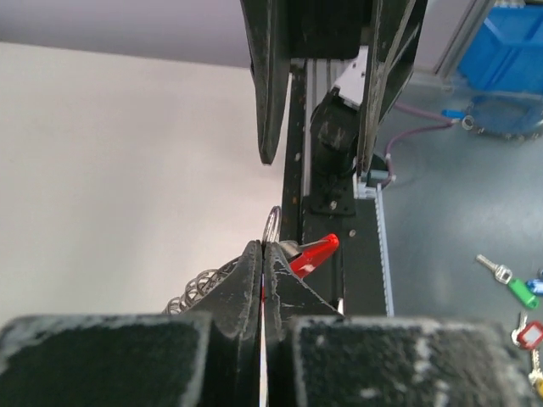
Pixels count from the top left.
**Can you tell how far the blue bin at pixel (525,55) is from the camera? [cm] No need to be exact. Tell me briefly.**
Roughly 70 cm.

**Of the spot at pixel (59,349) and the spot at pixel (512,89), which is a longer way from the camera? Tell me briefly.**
The spot at pixel (512,89).

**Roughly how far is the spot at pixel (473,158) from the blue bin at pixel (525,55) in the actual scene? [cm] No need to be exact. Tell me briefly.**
Roughly 24 cm.

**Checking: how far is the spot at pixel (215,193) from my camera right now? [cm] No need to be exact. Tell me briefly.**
I'd estimate 59 cm.

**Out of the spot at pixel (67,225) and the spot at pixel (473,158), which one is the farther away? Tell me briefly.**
The spot at pixel (473,158), it's more distant.

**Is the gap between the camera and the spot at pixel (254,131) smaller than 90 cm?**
Yes.

